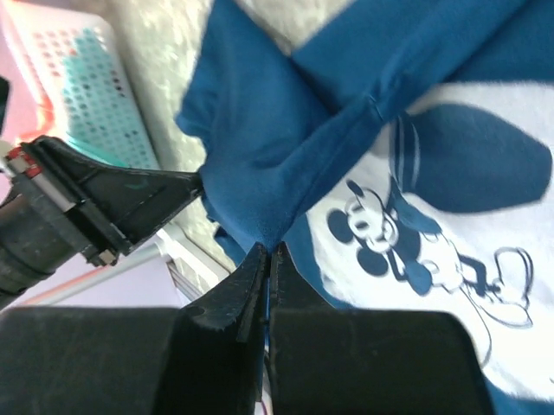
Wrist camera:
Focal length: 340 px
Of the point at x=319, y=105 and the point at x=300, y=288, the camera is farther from the point at x=319, y=105.
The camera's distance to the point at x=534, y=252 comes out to 16 centimetres.
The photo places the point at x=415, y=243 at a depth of 21 centimetres.
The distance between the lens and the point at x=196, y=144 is 40 centimetres.
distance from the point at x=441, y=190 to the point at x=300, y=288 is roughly 12 centimetres
